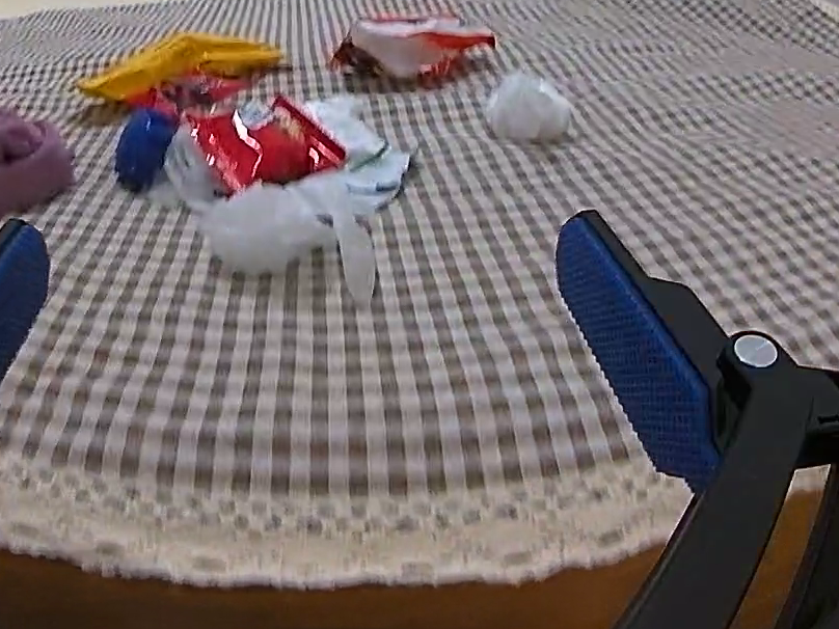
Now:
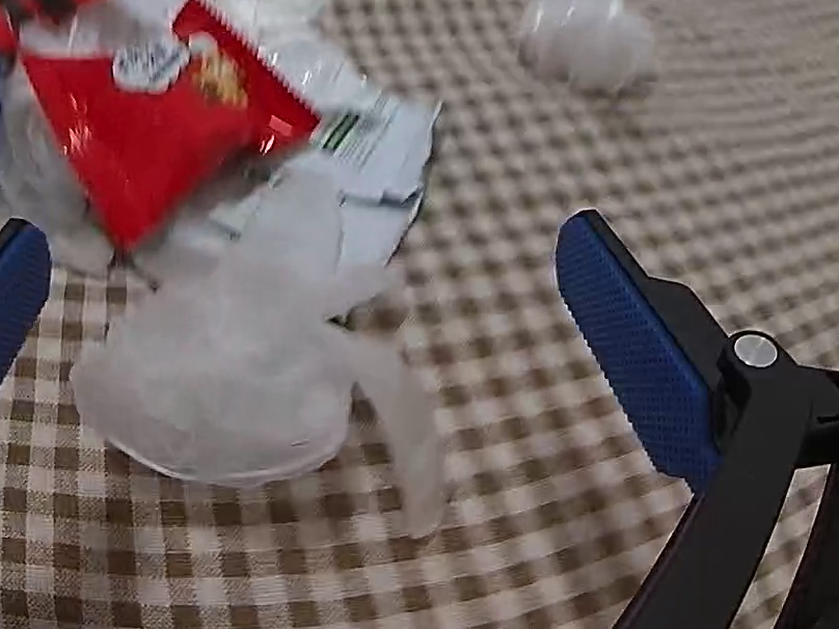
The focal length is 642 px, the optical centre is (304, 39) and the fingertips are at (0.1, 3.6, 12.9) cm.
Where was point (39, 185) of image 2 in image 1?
[191, 178]
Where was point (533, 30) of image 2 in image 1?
[490, 111]
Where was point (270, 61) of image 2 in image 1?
[321, 126]
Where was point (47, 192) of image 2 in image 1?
[194, 182]
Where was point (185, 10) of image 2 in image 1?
[275, 102]
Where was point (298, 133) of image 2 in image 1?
[333, 160]
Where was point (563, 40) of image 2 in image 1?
[505, 112]
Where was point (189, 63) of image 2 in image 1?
[273, 120]
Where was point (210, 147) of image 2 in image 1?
[281, 161]
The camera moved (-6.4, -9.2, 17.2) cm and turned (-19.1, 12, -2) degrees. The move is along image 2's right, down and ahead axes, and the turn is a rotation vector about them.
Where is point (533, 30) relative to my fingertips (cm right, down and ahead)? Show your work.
Same point in image 1: (490, 111)
Lens distortion: small
With the camera's turn undone = (490, 111) rotated by (19.1, -12, 2) degrees = (353, -101)
Disparity in x = 353 − 533 = -180 px
Pixels from centre = 353 − 304 = 49 px
Depth = (focal length × move right − pixels from centre × move ahead) / disparity = (642 × (-6.4) − 49 × 17.2) / (-180) = (-4108.8 − 842.8) / (-180) = -4951.6 / (-180) = 27.5 cm
Right of the camera ≈ 10.2 cm
Down from the camera ≈ -0.4 cm
From the fingertips = (right, down, depth) − fingertips = (10.2, -0.4, 27.5) − (0.1, 3.6, 12.9) = (10.1, -4.0, 14.6) cm
Between the fingers? no
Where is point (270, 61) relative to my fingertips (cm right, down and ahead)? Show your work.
Same point in image 1: (321, 126)
Lens distortion: small
With the camera's turn undone = (321, 126) rotated by (19.1, -12, 2) degrees = (184, -93)
Disparity in y = -93 − 61 = -154 px
Pixels from centre = -93 − 39 = -132 px
Depth = (focal length × move down − pixels from centre × move ahead) / disparity = (642 × (-9.2) − (-132) × 17.2) / (-154) = (-5906.4 − (-2270.4)) / (-154) = -3636 / (-154) = 23.6 cm
Right of the camera = (x − centre x) × depth / focal length = (270 − 304) × 23.6 / 642 = -1.2 cm
Down from the camera = (y − centre y) × depth / focal length = (61 − 39) × 23.6 / 642 = 0.8 cm
From the fingertips = (right, down, depth) − fingertips = (-1.2, 0.8, 23.6) − (0.1, 3.6, 12.9) = (-1.3, -2.8, 10.7) cm
Between the fingers? no
